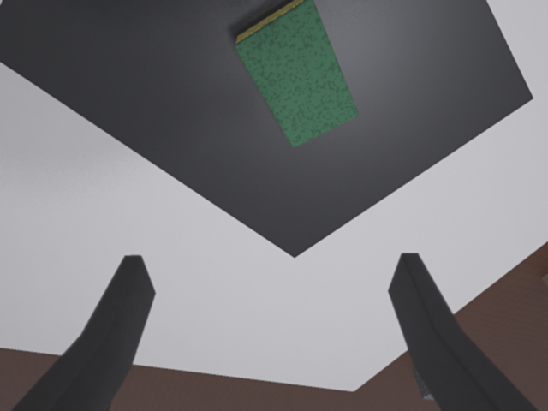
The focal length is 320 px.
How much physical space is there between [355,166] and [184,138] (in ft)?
0.60

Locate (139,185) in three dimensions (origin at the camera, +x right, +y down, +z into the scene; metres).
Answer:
(-0.150, -0.023, 0.360)

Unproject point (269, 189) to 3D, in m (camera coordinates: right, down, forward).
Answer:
(-0.005, -0.018, 0.370)

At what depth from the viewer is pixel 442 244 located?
44.0 cm

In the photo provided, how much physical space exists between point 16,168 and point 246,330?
0.41m

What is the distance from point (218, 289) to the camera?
48.8 cm

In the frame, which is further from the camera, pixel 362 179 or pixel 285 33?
pixel 362 179

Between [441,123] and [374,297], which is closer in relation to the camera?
[441,123]

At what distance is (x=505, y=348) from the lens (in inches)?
88.79

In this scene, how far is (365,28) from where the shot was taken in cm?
26.7

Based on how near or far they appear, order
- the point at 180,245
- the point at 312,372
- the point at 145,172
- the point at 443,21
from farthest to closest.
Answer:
the point at 312,372 → the point at 180,245 → the point at 145,172 → the point at 443,21

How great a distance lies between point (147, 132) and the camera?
1.047 ft

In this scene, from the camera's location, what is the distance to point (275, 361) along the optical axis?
0.65 metres

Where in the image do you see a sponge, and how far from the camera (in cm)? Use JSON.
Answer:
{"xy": [297, 72], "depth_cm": 25.8}

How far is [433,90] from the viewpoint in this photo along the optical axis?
11.89 inches

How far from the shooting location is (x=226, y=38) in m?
0.27

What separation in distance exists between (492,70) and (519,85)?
0.03 m

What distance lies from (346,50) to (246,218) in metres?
0.21
